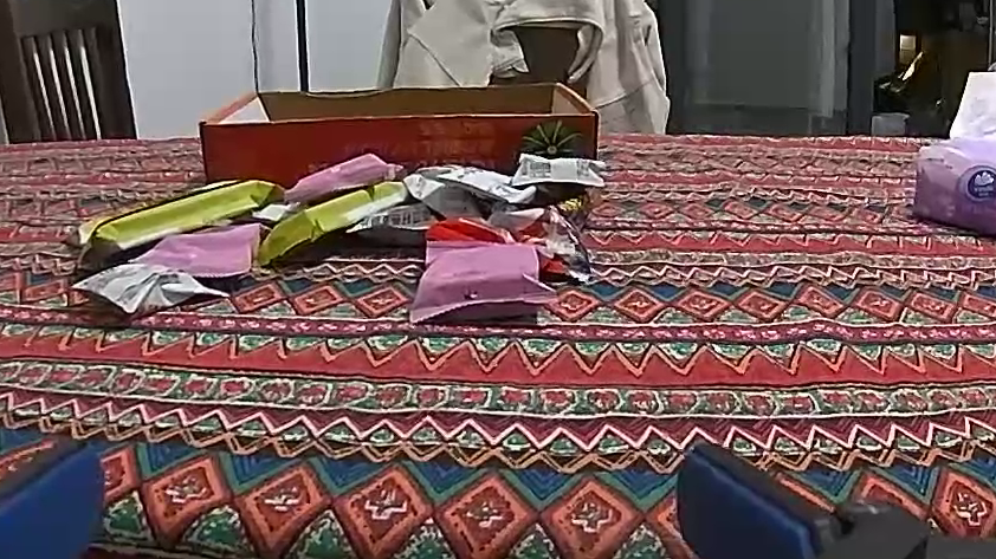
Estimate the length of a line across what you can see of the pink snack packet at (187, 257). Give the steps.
Real size ≈ 7.2 cm
Opposite edges: (141, 264), (254, 249)
Size in the image = sqrt((254 - 141)^2 + (264 - 249)^2) = 114 px
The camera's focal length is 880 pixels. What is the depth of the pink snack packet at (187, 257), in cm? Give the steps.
Distance = focal length * real size / size in the image = 880 * 7.2 / 114 = 55.6 cm
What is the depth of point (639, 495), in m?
0.293
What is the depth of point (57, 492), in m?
0.111
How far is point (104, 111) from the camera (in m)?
1.523
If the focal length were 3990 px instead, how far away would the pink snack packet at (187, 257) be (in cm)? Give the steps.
Distance = focal length * real size / size in the image = 3990 * 7.2 / 114 = 252.0 cm
